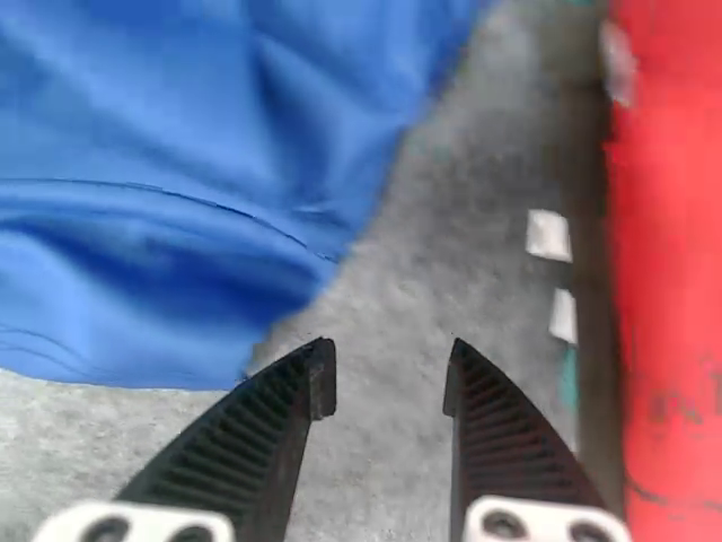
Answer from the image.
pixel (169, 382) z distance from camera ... 17 centimeters.
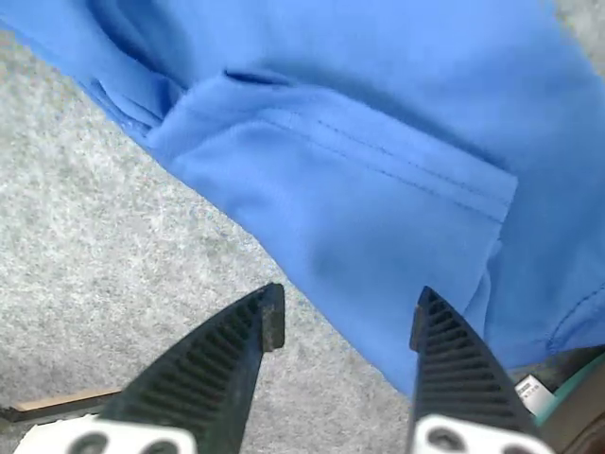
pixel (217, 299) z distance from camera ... 19 centimeters.
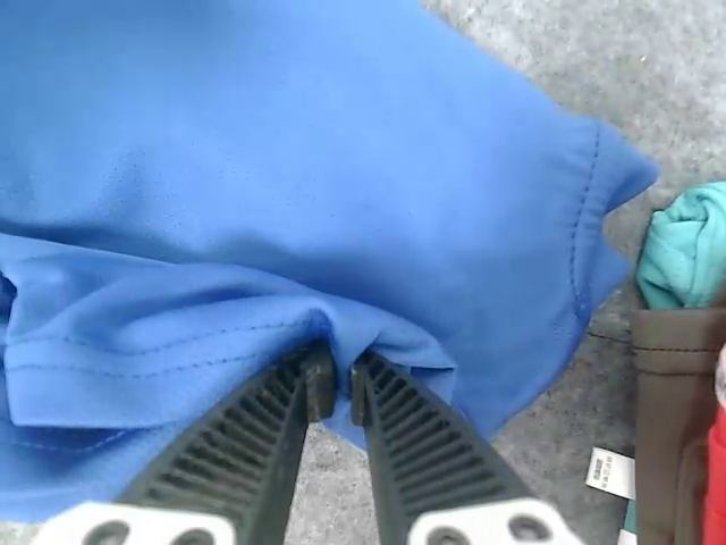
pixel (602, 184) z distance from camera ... 15 centimeters.
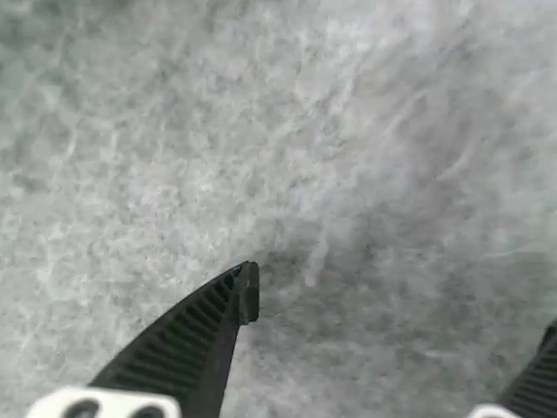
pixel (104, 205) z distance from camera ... 12 centimeters.
